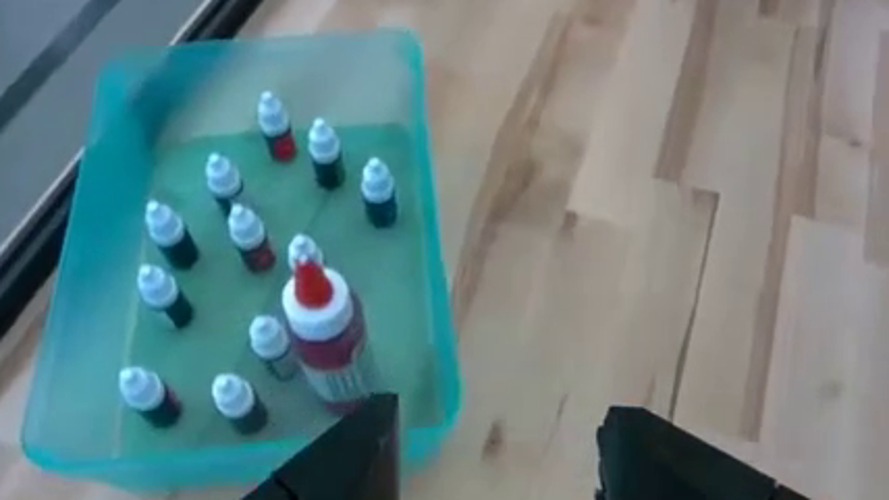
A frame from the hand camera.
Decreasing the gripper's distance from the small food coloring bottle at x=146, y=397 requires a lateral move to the left.
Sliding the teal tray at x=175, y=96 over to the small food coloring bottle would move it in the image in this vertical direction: down.
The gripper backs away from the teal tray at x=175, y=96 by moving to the right.
